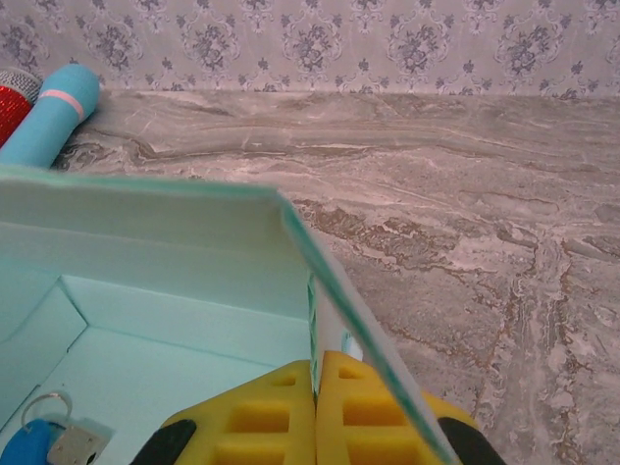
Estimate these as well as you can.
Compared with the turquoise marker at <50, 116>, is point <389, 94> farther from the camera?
yep
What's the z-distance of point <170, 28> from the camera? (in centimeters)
approximately 42.3 centimeters
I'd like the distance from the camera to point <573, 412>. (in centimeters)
approximately 17.2 centimeters
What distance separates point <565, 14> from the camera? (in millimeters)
approximately 378 millimeters
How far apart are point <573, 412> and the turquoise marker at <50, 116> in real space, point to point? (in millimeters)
approximately 417 millimeters
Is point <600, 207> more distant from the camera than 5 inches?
yep
